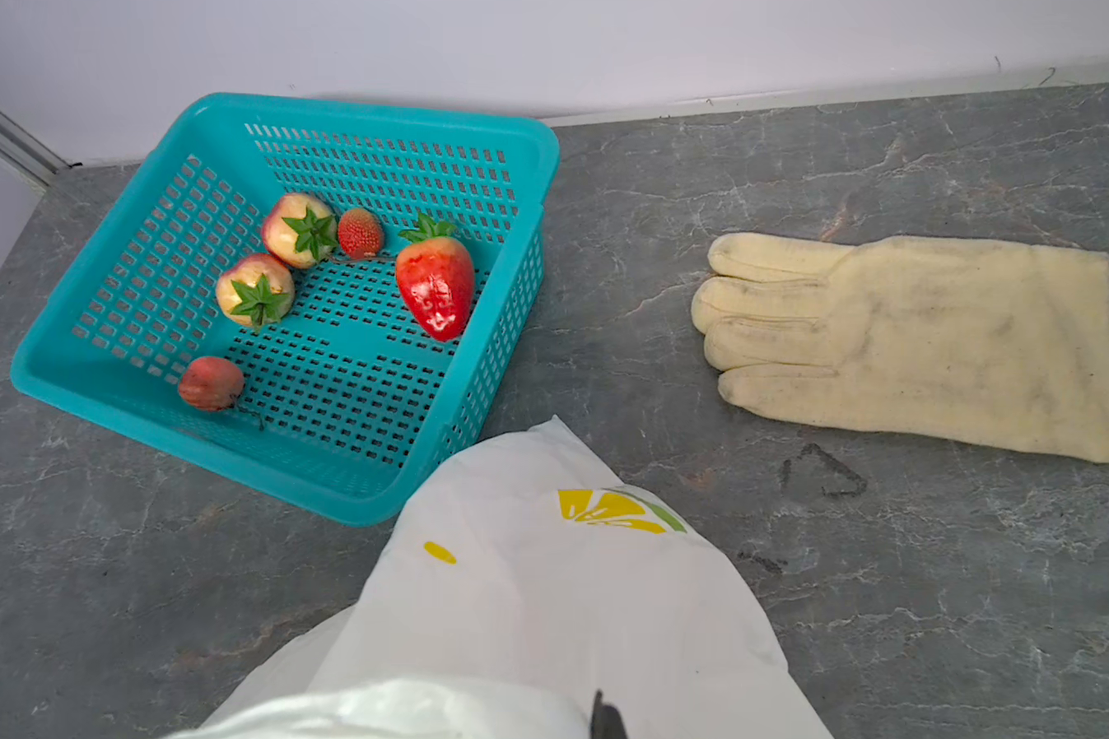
- Does moving the glove a short way to the right in the image take it farther from the fake fruits?
- Yes
- From the camera's view, does putting your hand on the right side of the fake fruits and pushing move the fake fruits toward the glove?
- No
- If only a small saucer is free to put one down on, which would fit on it more easily, the fake fruits or the glove?
- The fake fruits
- Would the centre of the photo get closer to the basket at (384, 119) if the basket at (384, 119) were nudged slightly rightward?
- Yes
- If the basket at (384, 119) were slid sideways to the farther side edge of the photo, which edge would it reach, right or left?
- Right
